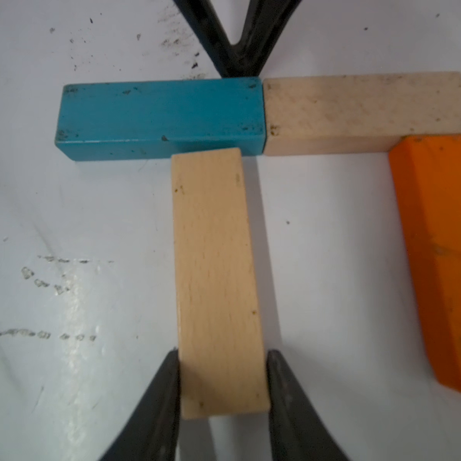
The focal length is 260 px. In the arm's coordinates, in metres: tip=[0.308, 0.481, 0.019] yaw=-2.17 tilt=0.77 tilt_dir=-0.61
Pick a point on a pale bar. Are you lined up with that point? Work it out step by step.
Pale bar: pixel (217, 280)
Where the gripper would land if lowered vertically: (223, 368)
Gap right in the picture ~ -0.003 m
Gap up in the picture ~ 0.028 m
Picture right, in the arm's axes = (cos(yaw), sin(yaw)) = (cos(-2.17), sin(-2.17)) = (-0.564, -0.826)
Picture up, in the arm's axes = (-sin(yaw), cos(yaw)) = (0.826, -0.564)
Move = gap right * picture right + gap up * picture up = -0.003 * (-0.564, -0.826) + 0.028 * (0.826, -0.564) = (0.025, -0.013) m
New position = tip + move = (0.308, 0.481) + (0.025, -0.013) = (0.333, 0.468) m
Distance to move = sqrt(0.025**2 + (-0.013)**2) = 0.028 m
Lined up (within 0.02 m)? 0.028 >= 0.02, so no
